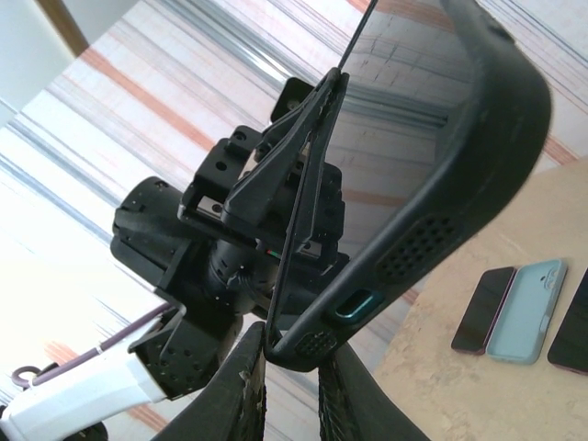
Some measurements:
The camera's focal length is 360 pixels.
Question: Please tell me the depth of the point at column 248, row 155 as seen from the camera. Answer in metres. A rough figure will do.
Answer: Approximately 0.21 metres.

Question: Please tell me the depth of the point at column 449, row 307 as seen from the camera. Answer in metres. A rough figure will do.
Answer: Approximately 0.65 metres.

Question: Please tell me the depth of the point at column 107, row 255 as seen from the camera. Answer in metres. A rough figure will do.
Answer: Approximately 0.75 metres.

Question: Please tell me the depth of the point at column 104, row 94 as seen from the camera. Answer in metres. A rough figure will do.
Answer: Approximately 0.81 metres.

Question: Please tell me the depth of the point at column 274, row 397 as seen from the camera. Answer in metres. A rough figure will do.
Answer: Approximately 0.76 metres.

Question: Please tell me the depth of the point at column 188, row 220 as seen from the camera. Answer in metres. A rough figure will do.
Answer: Approximately 0.20 metres.

